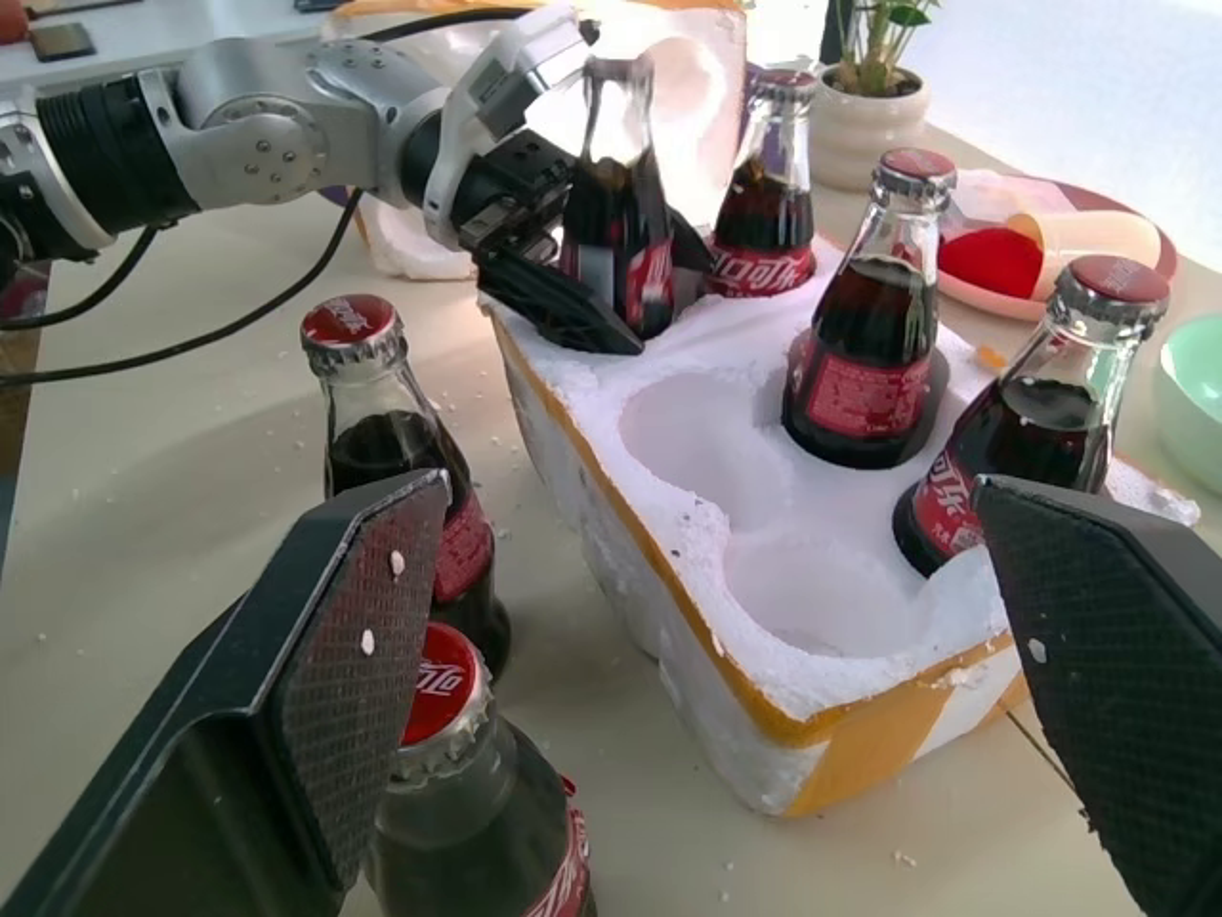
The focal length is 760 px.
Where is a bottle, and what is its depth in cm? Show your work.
Position in the image: (1041, 425)
Opposite edges: (988, 386), (1107, 472)
Size in the image = sqrt((1107 - 988)^2 + (472 - 386)^2) = 147 px
Real size ≈ 4.6 cm
Depth = focal length * real size / size in the image = 760 * 4.6 / 147 = 23.8 cm
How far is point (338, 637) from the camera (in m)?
0.067
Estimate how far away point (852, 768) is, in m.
0.253
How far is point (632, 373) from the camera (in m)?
0.321
